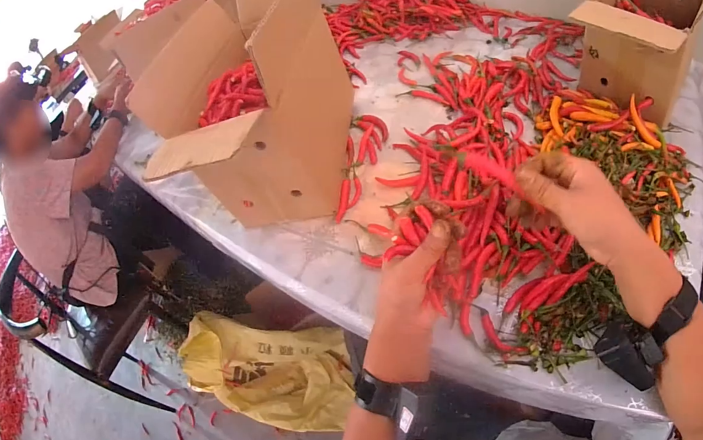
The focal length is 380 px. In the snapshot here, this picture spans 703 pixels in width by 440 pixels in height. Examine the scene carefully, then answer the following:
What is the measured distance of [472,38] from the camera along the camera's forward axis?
0.683 metres

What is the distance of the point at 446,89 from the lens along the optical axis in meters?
0.590

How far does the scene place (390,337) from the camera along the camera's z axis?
333mm

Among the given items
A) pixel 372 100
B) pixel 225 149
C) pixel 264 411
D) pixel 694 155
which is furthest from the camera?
pixel 264 411

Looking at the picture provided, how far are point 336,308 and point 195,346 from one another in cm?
70.2

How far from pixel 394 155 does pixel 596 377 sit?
0.394m

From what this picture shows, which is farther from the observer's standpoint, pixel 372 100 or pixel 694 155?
pixel 372 100

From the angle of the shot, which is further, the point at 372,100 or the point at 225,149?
the point at 372,100

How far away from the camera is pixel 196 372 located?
93.6cm

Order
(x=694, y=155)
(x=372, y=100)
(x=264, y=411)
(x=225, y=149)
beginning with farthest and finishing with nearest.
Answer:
(x=264, y=411) → (x=372, y=100) → (x=694, y=155) → (x=225, y=149)

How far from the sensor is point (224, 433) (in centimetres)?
108.9

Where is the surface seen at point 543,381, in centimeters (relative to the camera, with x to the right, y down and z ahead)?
(17.2, 16.0, 30.4)

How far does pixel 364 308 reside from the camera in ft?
1.371

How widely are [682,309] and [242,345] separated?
3.188ft

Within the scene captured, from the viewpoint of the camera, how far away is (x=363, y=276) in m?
0.439

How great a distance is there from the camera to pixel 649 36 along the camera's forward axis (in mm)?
269

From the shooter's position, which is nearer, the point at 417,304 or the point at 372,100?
the point at 417,304

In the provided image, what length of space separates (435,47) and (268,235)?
0.489 m

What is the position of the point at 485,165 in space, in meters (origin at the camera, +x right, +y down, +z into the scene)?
(0.114, -0.046, 0.307)

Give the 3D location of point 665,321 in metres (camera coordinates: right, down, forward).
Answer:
(0.243, 0.092, 0.218)

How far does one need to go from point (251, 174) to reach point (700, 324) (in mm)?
486

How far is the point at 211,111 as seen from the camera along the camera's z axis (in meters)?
0.464

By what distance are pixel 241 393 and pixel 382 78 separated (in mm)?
977
